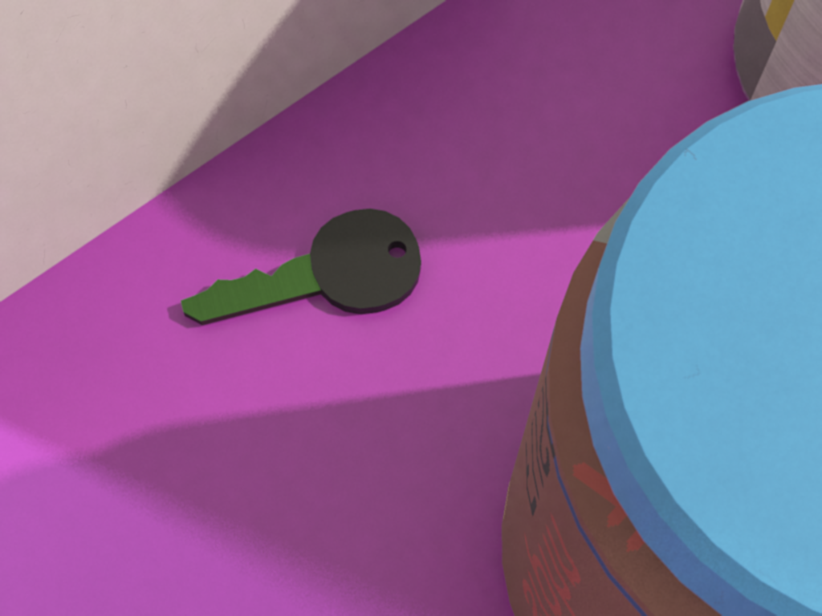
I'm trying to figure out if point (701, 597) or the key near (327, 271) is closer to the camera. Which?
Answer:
point (701, 597)
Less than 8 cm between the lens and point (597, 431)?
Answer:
no
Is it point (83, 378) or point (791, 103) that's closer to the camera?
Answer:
point (791, 103)
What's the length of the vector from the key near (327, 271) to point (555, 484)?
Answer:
10.9 cm
